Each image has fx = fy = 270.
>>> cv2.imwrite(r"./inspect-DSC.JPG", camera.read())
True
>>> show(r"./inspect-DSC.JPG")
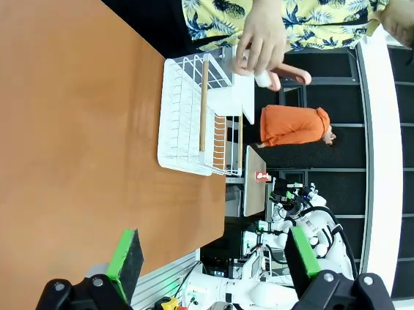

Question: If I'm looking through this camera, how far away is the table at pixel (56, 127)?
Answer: 37.9 centimeters

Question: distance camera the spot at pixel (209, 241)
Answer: 106.6 centimeters

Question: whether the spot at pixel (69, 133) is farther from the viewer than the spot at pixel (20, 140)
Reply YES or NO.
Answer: YES

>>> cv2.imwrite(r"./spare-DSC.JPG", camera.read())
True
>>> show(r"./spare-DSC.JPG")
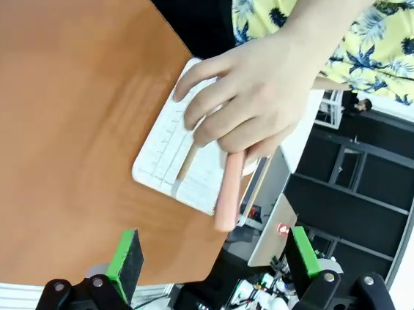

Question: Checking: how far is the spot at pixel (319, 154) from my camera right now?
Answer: 510.9 centimeters

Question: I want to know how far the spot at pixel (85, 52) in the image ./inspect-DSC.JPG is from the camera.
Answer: 43.0 centimeters

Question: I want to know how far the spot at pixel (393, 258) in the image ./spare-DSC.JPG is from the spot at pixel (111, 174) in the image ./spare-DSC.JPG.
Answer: 501.4 centimeters

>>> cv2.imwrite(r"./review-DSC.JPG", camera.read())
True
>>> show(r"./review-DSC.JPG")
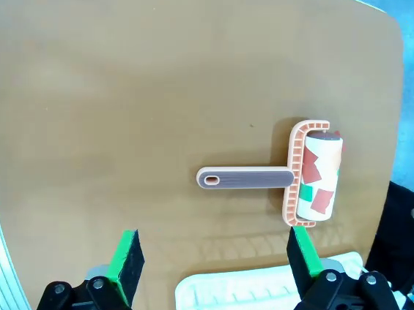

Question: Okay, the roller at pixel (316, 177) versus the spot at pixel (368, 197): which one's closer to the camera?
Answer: The roller at pixel (316, 177)

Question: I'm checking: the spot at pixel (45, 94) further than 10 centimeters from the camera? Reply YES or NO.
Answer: YES

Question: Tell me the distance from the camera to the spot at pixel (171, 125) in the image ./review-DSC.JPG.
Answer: 28.9 centimeters

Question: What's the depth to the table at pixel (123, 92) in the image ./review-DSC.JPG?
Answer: 27.2 centimeters

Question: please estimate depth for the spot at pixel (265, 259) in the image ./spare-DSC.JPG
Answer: 211.0 centimeters

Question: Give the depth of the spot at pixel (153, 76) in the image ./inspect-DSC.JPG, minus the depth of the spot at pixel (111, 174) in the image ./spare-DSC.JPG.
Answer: 15.7 centimeters

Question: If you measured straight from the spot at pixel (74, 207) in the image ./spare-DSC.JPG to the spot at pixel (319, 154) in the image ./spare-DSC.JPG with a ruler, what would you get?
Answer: 531.6 centimeters

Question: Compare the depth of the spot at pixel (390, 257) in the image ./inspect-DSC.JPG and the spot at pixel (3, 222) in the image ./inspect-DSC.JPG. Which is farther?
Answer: The spot at pixel (390, 257) in the image ./inspect-DSC.JPG

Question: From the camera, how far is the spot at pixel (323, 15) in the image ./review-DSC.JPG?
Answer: 28.2 centimeters

